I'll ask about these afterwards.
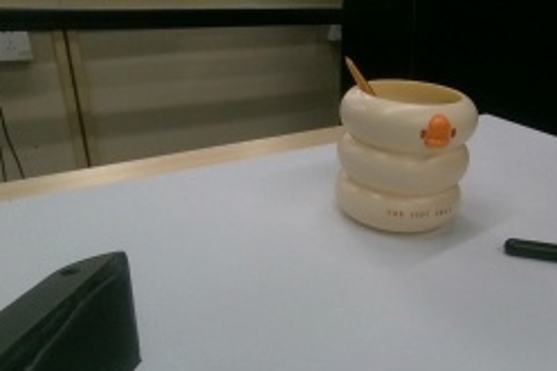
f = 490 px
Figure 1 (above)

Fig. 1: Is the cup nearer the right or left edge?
right
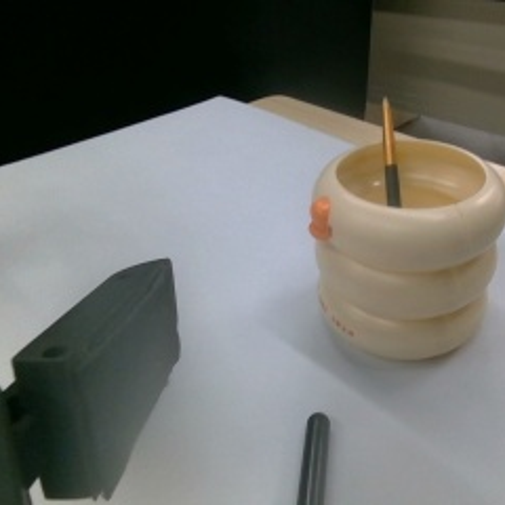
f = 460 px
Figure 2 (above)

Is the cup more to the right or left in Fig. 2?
right
